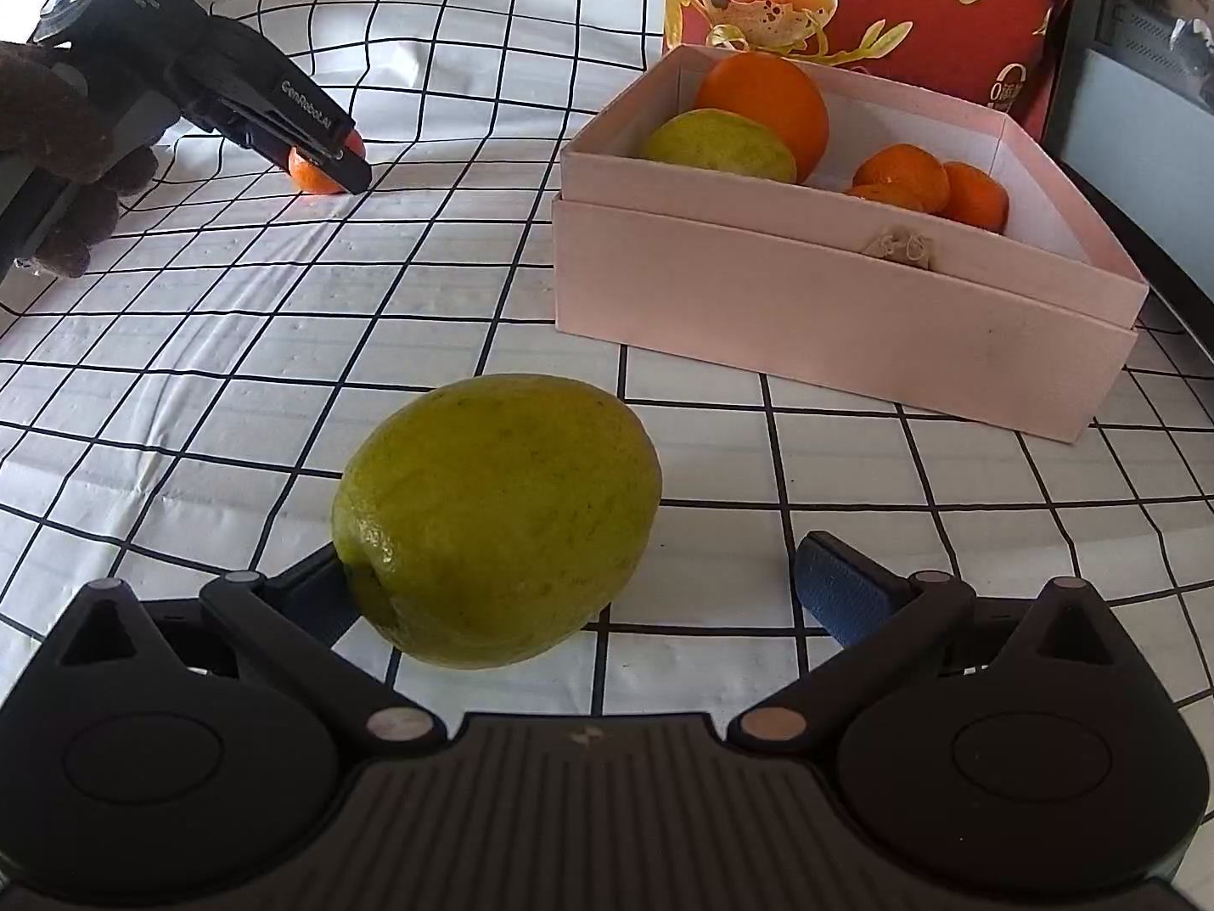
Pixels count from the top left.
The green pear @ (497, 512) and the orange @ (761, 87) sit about 25 cm from each other.
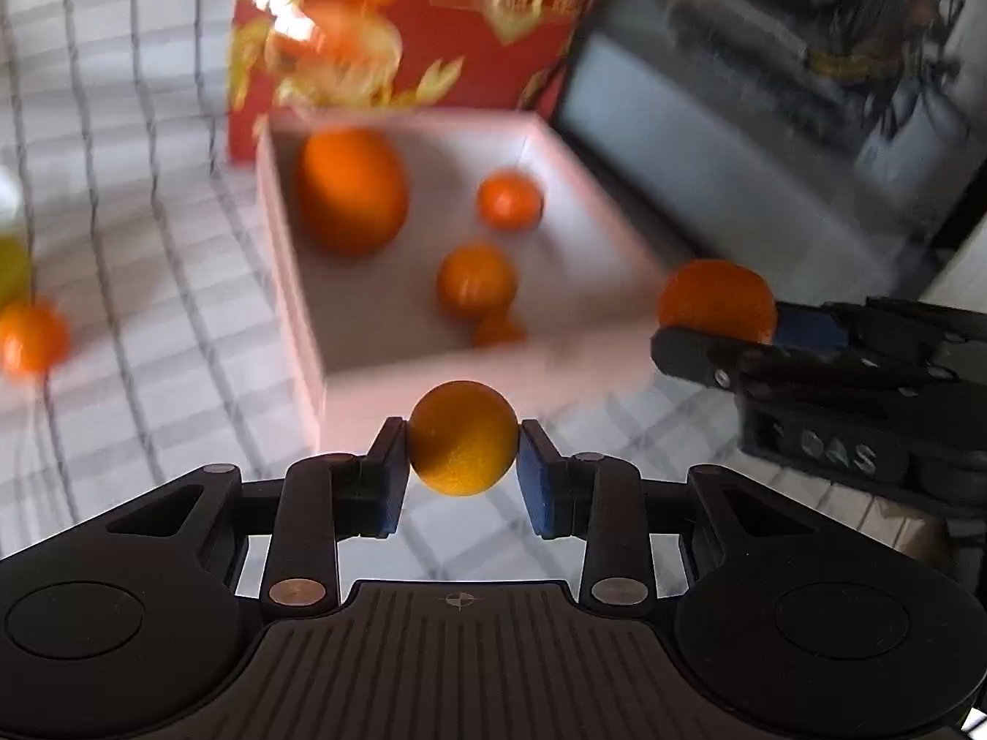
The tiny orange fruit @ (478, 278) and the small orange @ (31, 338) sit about 24 cm from each other.
